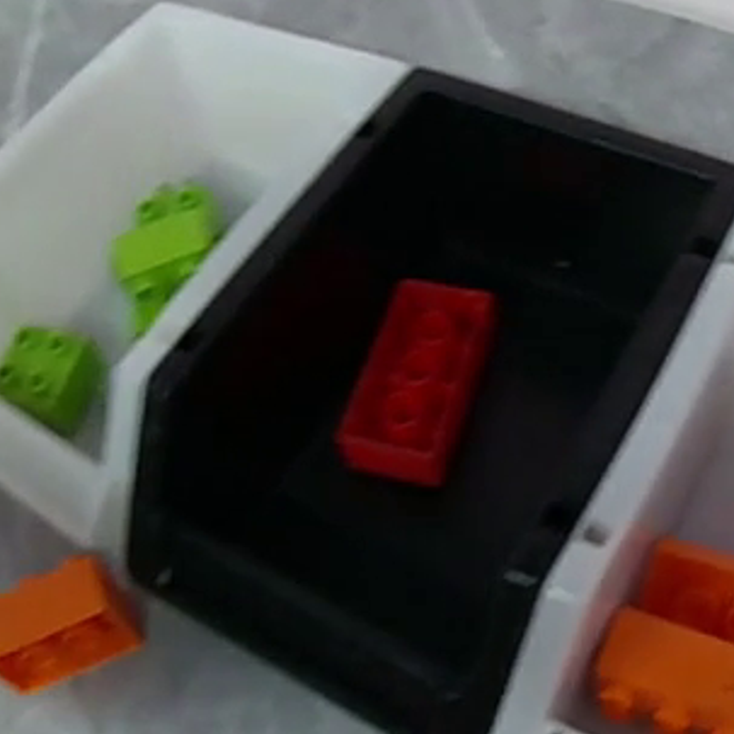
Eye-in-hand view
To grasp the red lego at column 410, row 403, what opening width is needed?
3.6 cm
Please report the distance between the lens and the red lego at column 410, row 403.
31.8 cm
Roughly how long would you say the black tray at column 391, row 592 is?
18.1 cm
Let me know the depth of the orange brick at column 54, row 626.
27.6 cm
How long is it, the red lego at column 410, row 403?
6.7 cm
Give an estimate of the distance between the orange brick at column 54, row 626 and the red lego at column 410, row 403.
13.0 cm
